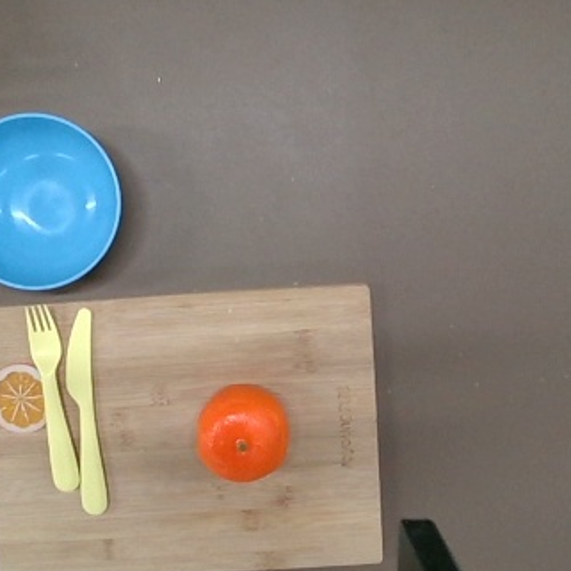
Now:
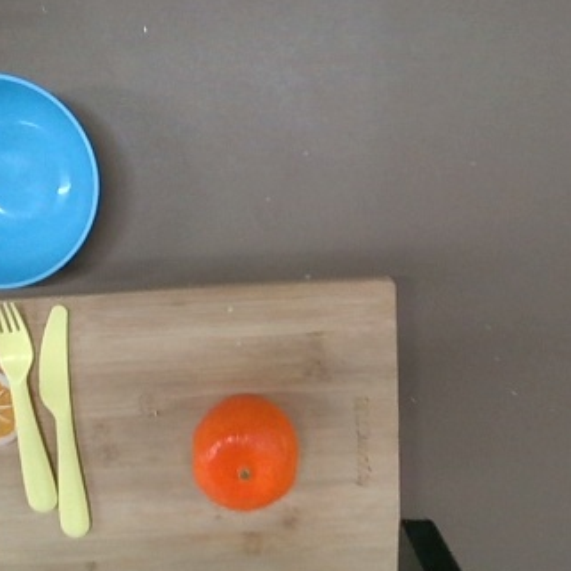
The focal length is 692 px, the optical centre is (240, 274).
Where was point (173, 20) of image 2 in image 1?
[182, 72]
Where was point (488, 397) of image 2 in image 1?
[454, 388]
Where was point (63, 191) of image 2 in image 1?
[90, 211]
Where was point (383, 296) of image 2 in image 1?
[359, 298]
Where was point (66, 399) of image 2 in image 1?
[89, 390]
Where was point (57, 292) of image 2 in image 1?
[84, 297]
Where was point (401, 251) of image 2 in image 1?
[374, 261]
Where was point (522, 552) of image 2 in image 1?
[491, 529]
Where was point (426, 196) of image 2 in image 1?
[394, 214]
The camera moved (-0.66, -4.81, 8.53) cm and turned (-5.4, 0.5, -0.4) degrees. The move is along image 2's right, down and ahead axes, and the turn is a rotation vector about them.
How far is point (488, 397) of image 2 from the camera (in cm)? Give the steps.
In image 1: (454, 388)
Lens distortion: small
Corrected for the turn = (454, 388) rotated by (5.4, -0.5, 0.4) degrees = (445, 323)
Disparity in y = 323 - 397 = -74 px
Pixels from centre = 323 - 274 = 49 px
Depth = (focal length * move down - pixels from centre * move ahead) / disparity = (692 * (-4.81) - 49 * 8.53) / (-74) = (-3328.52 - 417.97) / (-74) = -3746.49 / (-74) = 50.6 cm
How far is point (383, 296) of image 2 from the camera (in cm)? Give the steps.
In image 1: (359, 298)
Lens distortion: small
Corrected for the turn = (359, 298) rotated by (5.4, -0.5, 0.4) degrees = (353, 234)
Disparity in y = 234 - 296 = -62 px
Pixels from centre = 234 - 274 = -40 px
Depth = (focal length * move down - pixels from centre * move ahead) / disparity = (692 * (-4.81) - (-40) * 8.53) / (-62) = (-3328.52 - (-341.2)) / (-62) = -2987.32 / (-62) = 48.2 cm
